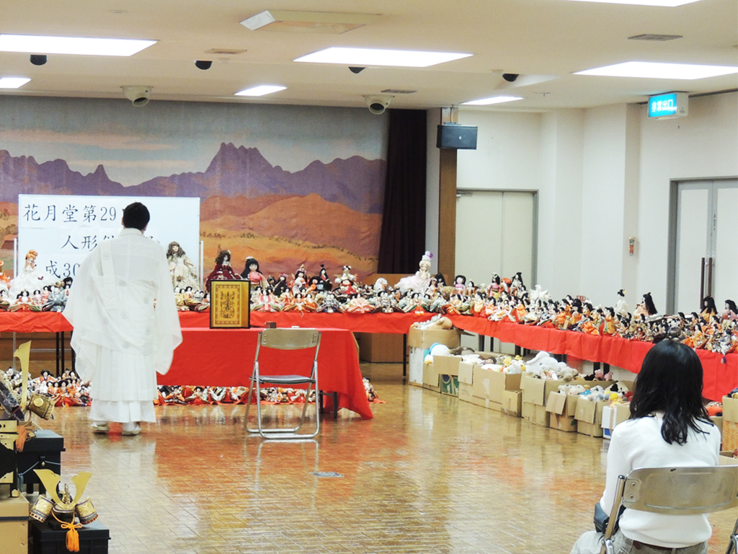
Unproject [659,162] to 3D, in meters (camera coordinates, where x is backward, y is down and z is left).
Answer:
(-12.68, -1.37, -3.48)

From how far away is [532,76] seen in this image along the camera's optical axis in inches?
436

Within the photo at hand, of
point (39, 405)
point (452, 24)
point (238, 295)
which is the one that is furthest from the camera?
point (238, 295)

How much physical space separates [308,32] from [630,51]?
2573 millimetres

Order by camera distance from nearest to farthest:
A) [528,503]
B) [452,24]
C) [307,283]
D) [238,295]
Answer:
1. [528,503]
2. [452,24]
3. [238,295]
4. [307,283]

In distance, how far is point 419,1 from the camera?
6090 mm

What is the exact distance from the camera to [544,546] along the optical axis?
4984 millimetres

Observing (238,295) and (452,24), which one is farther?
(238,295)

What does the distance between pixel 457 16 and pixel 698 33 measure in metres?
1.77

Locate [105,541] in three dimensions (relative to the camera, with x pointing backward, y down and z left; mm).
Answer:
(-3865, 966, 964)

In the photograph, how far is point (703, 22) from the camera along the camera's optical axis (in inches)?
264

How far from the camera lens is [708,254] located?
38.9 ft

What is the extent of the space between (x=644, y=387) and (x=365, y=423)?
5253 millimetres

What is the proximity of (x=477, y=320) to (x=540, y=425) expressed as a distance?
232 cm

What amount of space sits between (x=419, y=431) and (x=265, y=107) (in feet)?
23.5

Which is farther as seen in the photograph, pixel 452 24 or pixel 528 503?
pixel 452 24

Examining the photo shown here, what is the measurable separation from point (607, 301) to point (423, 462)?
7214 mm

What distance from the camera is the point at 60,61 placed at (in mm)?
10164

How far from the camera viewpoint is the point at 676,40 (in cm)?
741

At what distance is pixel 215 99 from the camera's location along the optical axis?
44.6 ft

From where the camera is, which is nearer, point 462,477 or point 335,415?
point 462,477

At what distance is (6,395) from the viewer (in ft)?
13.1

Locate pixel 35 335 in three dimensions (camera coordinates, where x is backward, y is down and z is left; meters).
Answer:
(-12.84, 0.70, 4.05)
